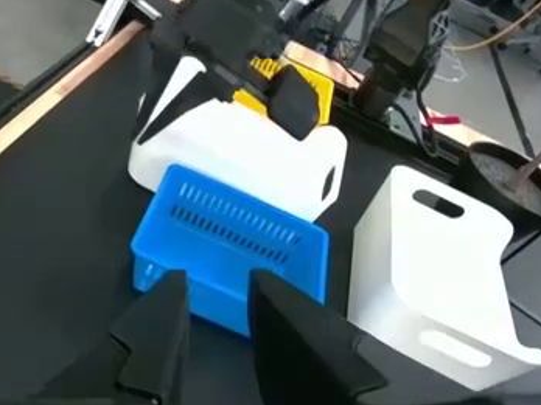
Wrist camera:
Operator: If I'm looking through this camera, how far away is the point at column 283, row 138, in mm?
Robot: 525 mm
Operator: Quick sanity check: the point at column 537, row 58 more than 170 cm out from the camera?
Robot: yes
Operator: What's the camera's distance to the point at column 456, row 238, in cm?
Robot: 54.1 cm
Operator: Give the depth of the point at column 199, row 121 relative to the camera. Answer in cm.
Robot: 48.7 cm
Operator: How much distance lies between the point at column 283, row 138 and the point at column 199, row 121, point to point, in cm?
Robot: 8.9 cm
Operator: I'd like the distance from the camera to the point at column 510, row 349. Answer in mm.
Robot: 431 mm
